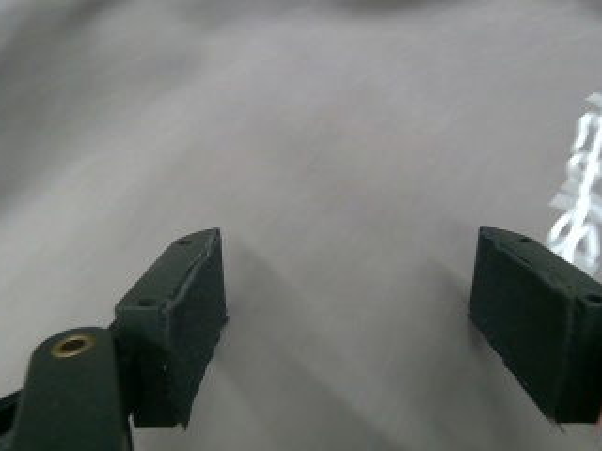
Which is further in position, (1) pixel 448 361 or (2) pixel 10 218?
(2) pixel 10 218

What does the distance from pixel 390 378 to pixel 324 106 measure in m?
0.110

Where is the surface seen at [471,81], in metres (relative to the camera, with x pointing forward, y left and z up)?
(0.174, -0.074, 0.062)

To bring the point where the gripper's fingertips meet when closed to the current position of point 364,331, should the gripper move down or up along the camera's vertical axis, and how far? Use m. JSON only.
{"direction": "down", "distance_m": 0.029}

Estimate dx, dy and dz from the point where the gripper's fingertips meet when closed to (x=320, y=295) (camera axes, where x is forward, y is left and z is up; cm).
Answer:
(2.8, 0.5, -1.8)

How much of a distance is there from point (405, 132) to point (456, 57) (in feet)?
0.159

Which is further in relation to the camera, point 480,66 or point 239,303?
point 480,66

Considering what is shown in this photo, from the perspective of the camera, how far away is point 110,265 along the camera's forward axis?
0.484 ft

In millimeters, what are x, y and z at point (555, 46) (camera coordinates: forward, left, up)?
(180, -116, 82)

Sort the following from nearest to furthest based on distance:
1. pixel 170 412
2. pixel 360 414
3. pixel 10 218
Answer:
pixel 170 412 → pixel 360 414 → pixel 10 218

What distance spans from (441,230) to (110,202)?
0.413 feet

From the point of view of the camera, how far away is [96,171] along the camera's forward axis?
16.5 cm

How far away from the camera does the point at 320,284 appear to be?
0.142 meters

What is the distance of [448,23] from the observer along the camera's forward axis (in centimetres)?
18.9

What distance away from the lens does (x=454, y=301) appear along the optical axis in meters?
0.136

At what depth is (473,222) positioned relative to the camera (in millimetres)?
148

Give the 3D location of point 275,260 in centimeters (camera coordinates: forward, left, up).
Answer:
(14.7, 0.9, -1.2)

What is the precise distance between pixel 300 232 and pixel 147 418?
0.283 feet

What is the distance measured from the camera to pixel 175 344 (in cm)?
7.5

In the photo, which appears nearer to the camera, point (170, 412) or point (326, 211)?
point (170, 412)

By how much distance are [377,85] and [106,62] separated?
0.123 metres

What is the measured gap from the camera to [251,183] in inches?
6.31

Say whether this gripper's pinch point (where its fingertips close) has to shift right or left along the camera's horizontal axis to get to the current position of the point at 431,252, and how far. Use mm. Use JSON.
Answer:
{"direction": "right", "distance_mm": 34}

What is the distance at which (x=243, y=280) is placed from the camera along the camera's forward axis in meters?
0.141

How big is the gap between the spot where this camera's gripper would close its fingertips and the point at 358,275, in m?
0.033

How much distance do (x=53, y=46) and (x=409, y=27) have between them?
0.167 m

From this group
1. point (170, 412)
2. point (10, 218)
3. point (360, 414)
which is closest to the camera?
point (170, 412)
